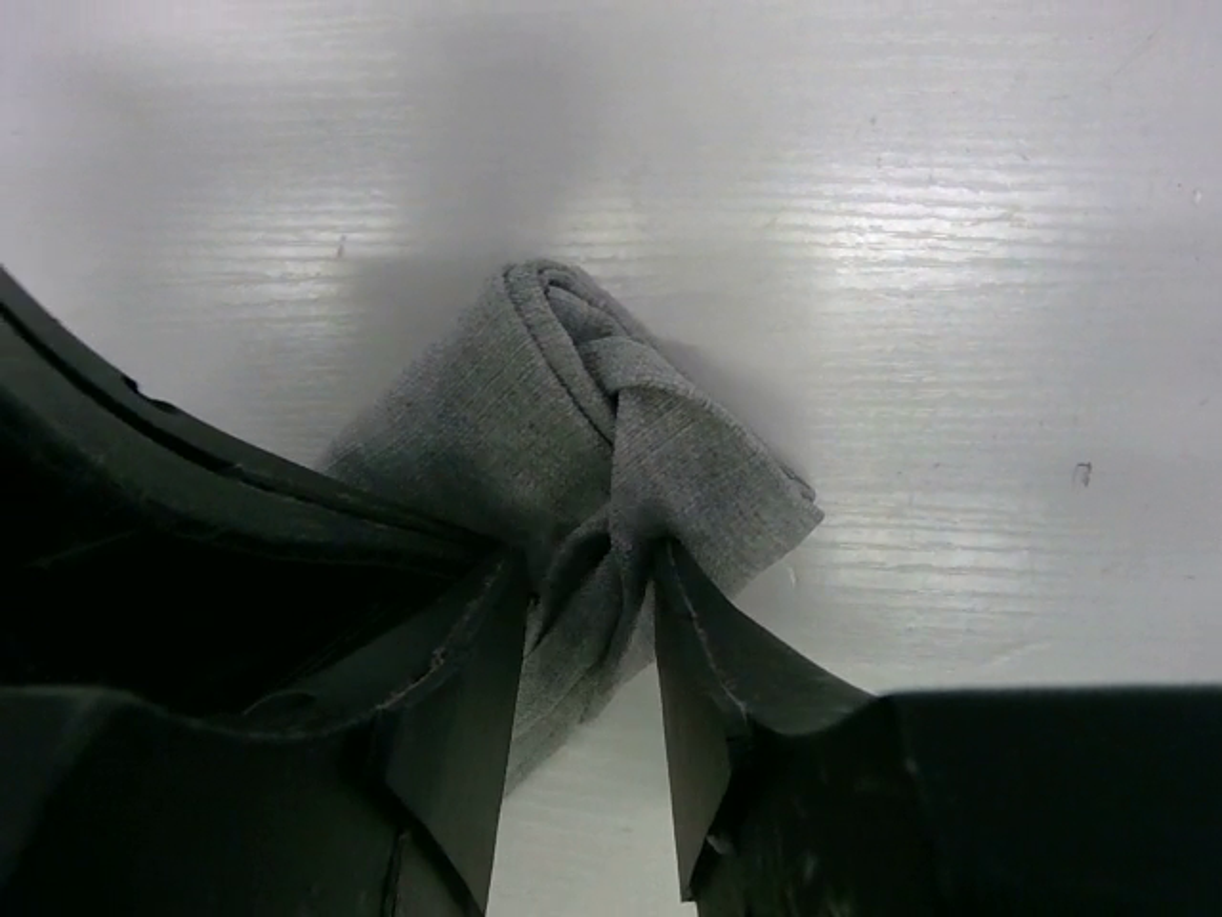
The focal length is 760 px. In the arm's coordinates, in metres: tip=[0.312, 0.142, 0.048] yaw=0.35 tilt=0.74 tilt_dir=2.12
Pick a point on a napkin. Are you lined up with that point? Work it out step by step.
Napkin: at (592, 402)
Where the gripper would land if it went straight down: (594, 553)
Gap right in the picture ≈ 0.002 m
Gap up in the picture ≈ 0.032 m
Picture right, in the arm's axes = (cos(yaw), sin(yaw)) = (cos(0.35), sin(0.35)) = (0.939, 0.343)
Picture up, in the arm's axes = (-sin(yaw), cos(yaw)) = (-0.343, 0.939)
Move = gap right · picture right + gap up · picture up = 0.002 · (0.939, 0.343) + 0.032 · (-0.343, 0.939) = (-0.009, 0.031) m
Goal = tip + move = (0.312, 0.142) + (-0.009, 0.031) = (0.303, 0.173) m
Length of the move = √((-0.009)² + 0.031²) = 0.032 m
Lined up (within 0.02 m)? 0.032 ≥ 0.02, so no
